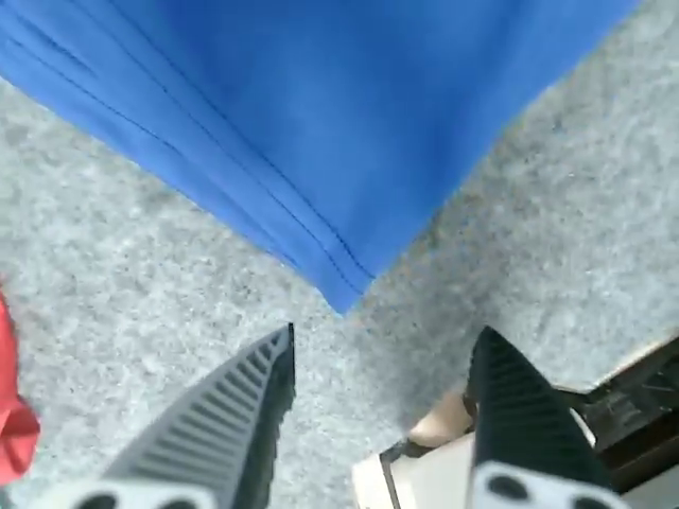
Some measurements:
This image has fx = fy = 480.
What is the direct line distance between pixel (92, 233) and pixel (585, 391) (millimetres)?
About 219 millimetres.

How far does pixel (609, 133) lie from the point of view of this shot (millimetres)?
I'd say 161 millimetres.

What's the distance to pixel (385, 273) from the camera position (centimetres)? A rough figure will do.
18 centimetres.

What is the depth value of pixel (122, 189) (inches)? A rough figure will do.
It's roughly 6 inches from the lens.

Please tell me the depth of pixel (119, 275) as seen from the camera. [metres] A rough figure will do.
It's about 0.16 metres away.

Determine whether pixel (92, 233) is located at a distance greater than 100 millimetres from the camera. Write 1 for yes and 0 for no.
1

